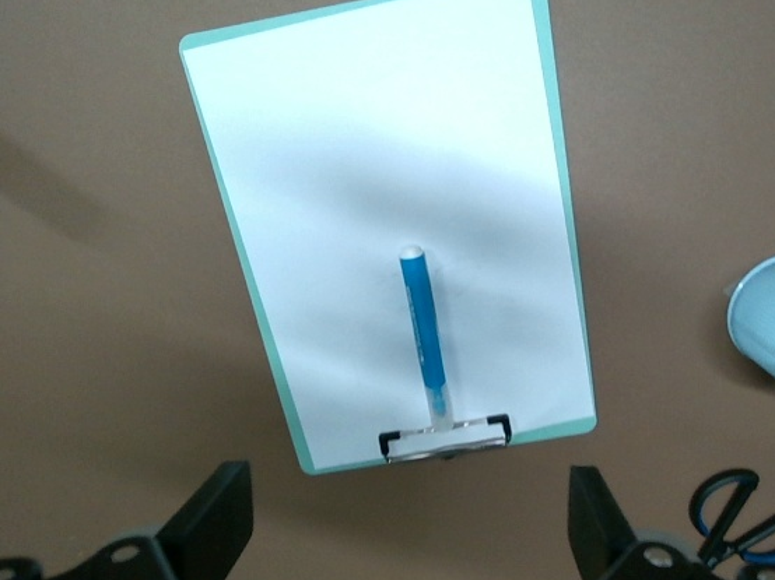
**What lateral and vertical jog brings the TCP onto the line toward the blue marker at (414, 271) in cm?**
left 1.1 cm / up 4.4 cm

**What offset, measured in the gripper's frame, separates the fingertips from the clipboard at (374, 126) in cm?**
left 3.5 cm / up 13.6 cm / forward 19.1 cm

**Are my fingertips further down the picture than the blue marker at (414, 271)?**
yes

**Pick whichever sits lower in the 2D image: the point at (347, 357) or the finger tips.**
the finger tips

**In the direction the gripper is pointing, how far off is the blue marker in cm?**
19.2 cm

